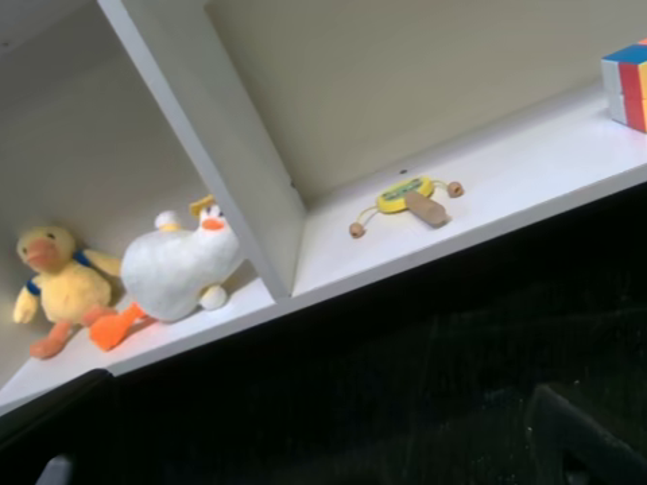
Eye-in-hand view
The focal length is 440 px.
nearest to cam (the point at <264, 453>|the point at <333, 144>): The point at <264, 453>.
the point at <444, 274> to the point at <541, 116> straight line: 16.5cm.
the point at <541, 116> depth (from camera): 38.6cm.
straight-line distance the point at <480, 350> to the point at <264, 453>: 16.7cm.
